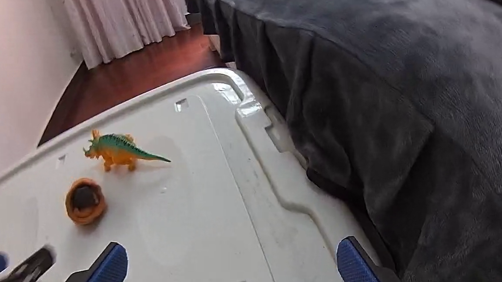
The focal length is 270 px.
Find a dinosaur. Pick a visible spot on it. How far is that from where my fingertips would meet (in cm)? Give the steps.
Where the fingertips would meet: pixel (234, 245), depth ≈ 12.9 cm
Dinosaur: pixel (118, 151), depth ≈ 29.6 cm
Ahead = object depth - fingertip depth = 29.6 - 12.9 = 16.7 cm
Right of the fingertips ≈ -13.6 cm
Down from the fingertips ≈ -6.0 cm
Distance = √(ahead² + right² + down²) = √(16.7² + (-13.6)² + (-6.0)²) = 22.4 cm
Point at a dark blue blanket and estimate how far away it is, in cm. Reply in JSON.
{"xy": [425, 86], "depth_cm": 10.8}
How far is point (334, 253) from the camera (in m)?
0.191
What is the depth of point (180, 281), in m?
0.212
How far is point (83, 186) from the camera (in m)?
0.271
